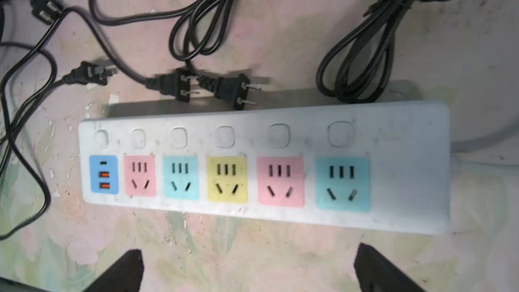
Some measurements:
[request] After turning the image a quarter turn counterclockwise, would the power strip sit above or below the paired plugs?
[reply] Above.
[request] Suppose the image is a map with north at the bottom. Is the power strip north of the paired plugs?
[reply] Yes.
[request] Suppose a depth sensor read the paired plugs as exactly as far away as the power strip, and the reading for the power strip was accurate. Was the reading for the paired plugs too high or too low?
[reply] Too low.
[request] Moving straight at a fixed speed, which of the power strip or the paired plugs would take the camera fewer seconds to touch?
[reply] The power strip.
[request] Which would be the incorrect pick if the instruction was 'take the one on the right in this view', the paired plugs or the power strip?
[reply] The paired plugs.
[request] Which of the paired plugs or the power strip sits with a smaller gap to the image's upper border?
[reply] The paired plugs.
